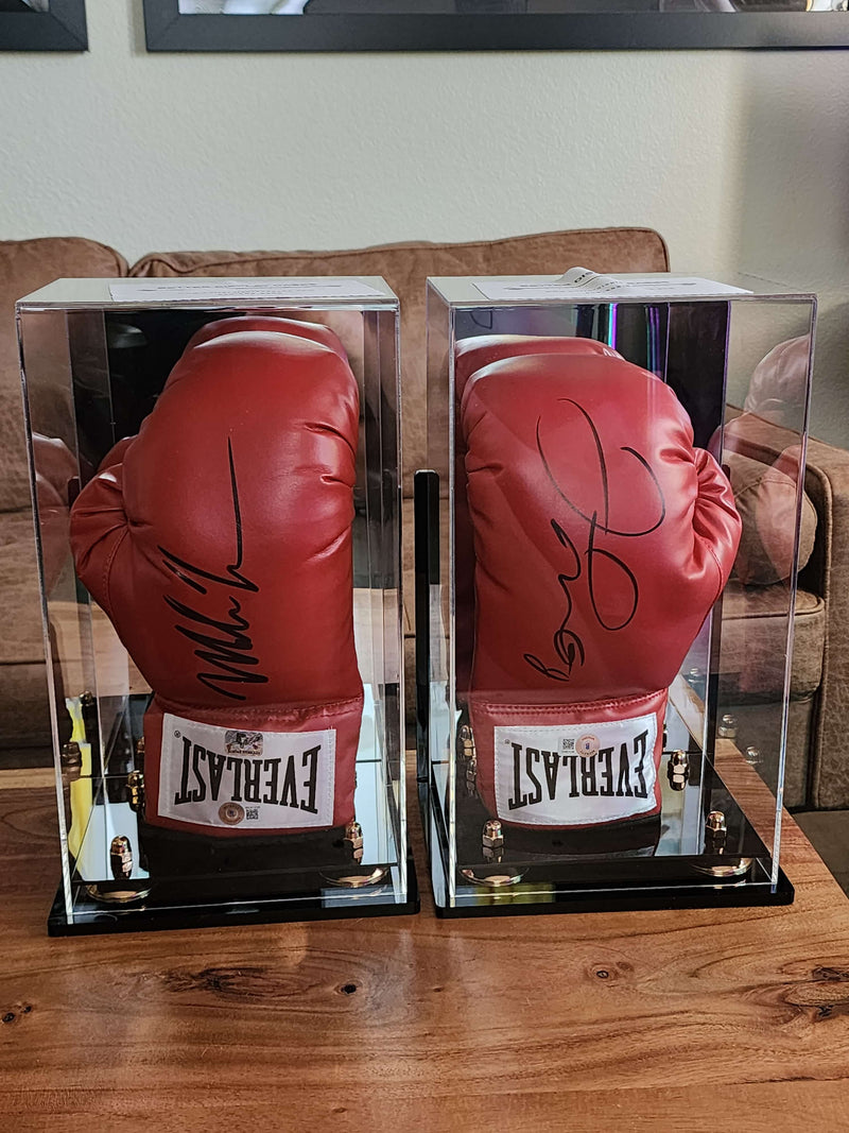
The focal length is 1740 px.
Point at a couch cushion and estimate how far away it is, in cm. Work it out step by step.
Pixel: (416, 273)
Opposite edges: (131, 273), (664, 264)
Span in pixels = √((664 − 131)² + (273 − 264)²) = 533 px
True span ≈ 61.1 cm
Distance = focal length × true span ÷ span in pixels = 1740 × 61.1 ÷ 533 = 199.5 cm
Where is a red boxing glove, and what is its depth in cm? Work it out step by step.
Pixel: (239, 581)
Opposite edges: (230, 323), (243, 830)
Span in pixels = √((243 − 230)² + (830 − 323)²) = 507 px
True span ≈ 28.4 cm
Distance = focal length × true span ÷ span in pixels = 1740 × 28.4 ÷ 507 = 97.5 cm
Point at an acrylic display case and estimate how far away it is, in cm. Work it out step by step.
Pixel: (221, 599)
Opposite edges: (203, 282), (235, 922)
Span in pixels = √((235 − 203)² + (922 − 282)²) = 641 px
True span ≈ 36.5 cm
Distance = focal length × true span ÷ span in pixels = 1740 × 36.5 ÷ 641 = 99.1 cm
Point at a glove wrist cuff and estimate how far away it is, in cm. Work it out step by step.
Pixel: (570, 760)
Opposite edges: (479, 760), (660, 756)
Span in pixels = √((660 − 479)² + (760 − 756)²) = 181 px
True span ≈ 10.7 cm
Distance = focal length × true span ÷ span in pixels = 1740 × 10.7 ÷ 181 = 102.9 cm
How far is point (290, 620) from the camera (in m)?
0.976
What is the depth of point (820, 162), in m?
2.364
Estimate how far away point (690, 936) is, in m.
1.002
